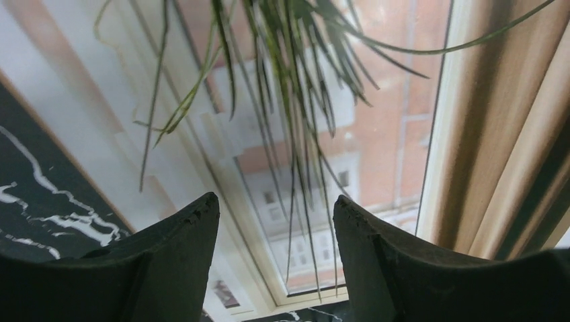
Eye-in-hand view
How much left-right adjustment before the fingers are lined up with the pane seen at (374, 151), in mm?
51 mm right

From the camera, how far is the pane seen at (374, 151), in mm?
roughly 149 mm

